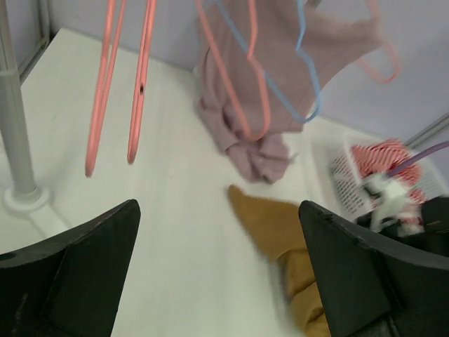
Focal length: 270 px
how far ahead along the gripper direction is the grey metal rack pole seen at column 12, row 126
roughly 0.135 m
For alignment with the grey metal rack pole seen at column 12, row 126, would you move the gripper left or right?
left
